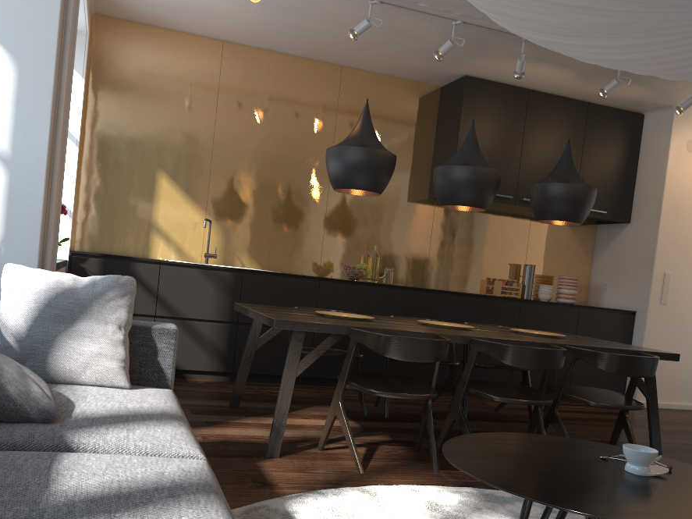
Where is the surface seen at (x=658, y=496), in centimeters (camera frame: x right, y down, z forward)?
(77, 58, 168)

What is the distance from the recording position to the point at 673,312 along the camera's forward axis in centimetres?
657

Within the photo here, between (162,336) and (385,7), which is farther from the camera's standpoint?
(385,7)

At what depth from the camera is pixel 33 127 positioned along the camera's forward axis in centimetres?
288

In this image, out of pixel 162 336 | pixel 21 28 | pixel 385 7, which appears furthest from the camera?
pixel 385 7

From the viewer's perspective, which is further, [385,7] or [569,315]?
[569,315]

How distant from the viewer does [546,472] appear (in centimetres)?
178

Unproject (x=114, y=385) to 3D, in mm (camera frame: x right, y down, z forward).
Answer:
(-827, 447, 2413)

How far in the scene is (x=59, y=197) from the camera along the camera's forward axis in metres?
3.74

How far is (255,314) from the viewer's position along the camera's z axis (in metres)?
3.73

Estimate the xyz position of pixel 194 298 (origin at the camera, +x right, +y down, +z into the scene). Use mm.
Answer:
(-1154, 297, 5221)

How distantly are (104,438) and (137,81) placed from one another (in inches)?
178

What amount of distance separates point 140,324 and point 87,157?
3387 mm

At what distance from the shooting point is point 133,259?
5.08 metres

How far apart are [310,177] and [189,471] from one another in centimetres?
480

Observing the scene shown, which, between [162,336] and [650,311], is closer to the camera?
[162,336]

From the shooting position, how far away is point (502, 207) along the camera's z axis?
22.7 ft

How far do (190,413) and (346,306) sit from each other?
6.23 ft

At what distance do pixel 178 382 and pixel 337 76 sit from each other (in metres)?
3.08

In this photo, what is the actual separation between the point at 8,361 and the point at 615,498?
5.50ft

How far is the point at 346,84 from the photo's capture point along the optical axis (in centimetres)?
634

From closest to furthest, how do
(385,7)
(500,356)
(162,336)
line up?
(162,336) → (500,356) → (385,7)

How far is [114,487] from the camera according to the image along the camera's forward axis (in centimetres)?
139
